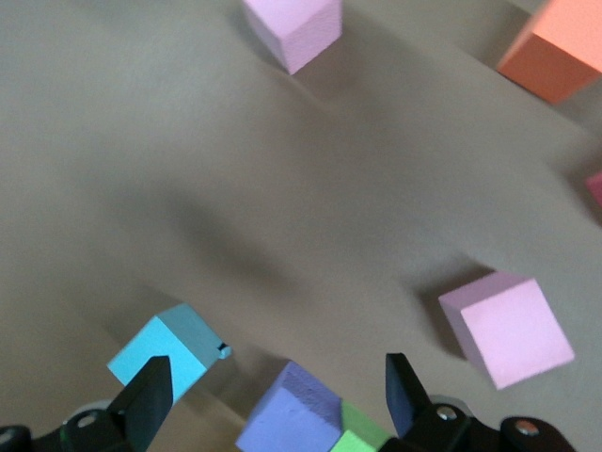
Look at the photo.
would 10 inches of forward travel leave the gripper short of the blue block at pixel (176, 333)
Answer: No
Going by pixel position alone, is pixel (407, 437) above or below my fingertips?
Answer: Below
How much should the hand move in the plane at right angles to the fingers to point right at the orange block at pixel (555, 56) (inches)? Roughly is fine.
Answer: Right 8 inches, up 7 inches
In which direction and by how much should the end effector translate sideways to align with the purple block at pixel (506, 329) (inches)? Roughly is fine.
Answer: Right 6 inches
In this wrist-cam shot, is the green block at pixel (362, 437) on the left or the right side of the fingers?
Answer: Right
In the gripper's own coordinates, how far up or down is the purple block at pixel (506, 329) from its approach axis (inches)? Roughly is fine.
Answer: Down 1 inch
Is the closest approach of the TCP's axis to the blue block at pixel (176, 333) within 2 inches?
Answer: No
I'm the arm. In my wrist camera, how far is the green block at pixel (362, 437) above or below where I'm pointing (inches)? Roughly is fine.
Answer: Down 5 inches
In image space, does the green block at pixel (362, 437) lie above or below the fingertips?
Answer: Below
